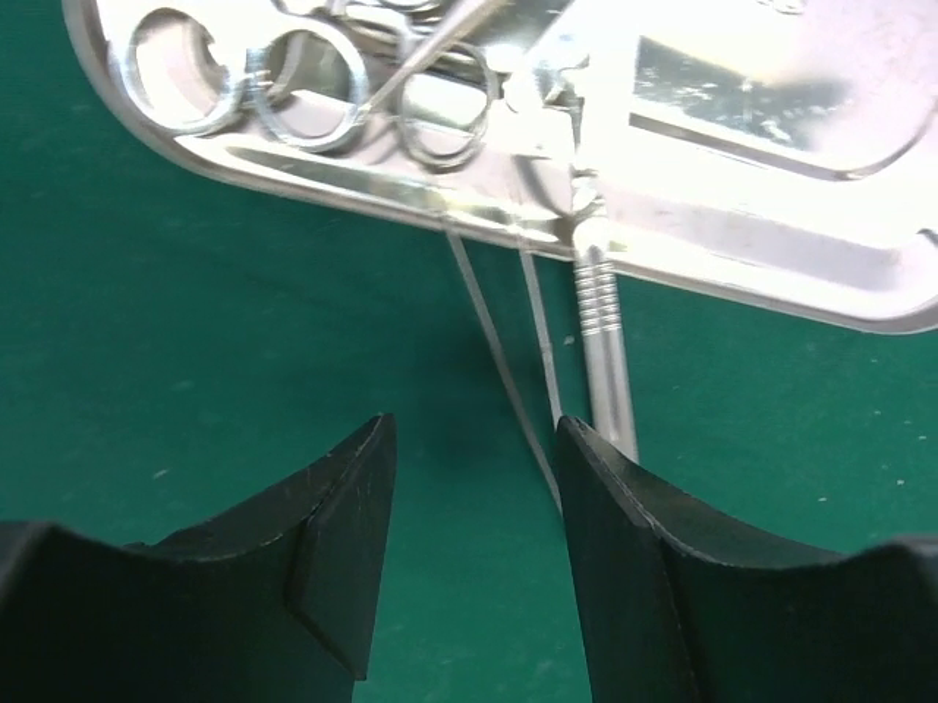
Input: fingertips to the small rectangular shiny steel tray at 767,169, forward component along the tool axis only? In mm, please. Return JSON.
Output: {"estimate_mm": 55}
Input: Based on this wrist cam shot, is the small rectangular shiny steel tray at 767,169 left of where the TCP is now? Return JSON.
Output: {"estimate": false}
